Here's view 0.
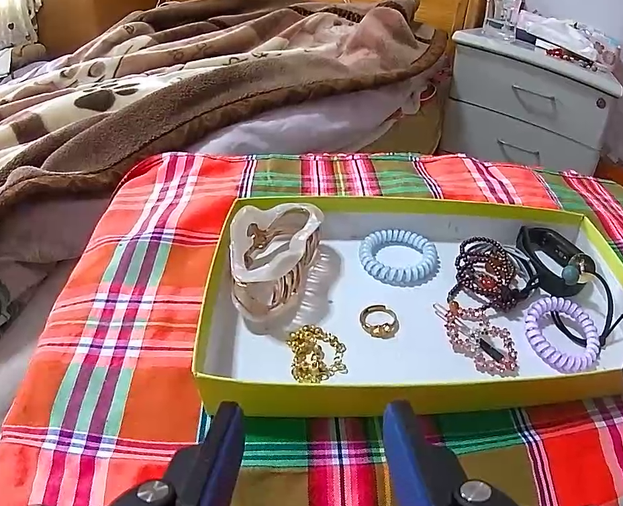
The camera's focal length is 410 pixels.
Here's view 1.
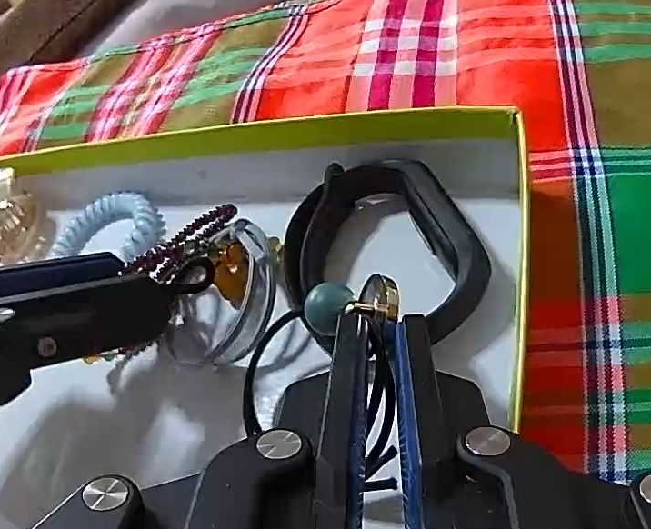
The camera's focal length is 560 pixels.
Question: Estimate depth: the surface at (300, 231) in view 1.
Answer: approx. 16.8 cm

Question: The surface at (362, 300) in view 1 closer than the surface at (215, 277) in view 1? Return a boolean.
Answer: true

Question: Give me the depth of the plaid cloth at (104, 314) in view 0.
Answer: approx. 23.8 cm

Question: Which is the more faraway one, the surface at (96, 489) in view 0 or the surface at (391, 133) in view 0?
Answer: the surface at (391, 133) in view 0

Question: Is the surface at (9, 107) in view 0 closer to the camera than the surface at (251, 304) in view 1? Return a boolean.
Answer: false

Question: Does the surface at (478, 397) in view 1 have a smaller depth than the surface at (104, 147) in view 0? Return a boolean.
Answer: true

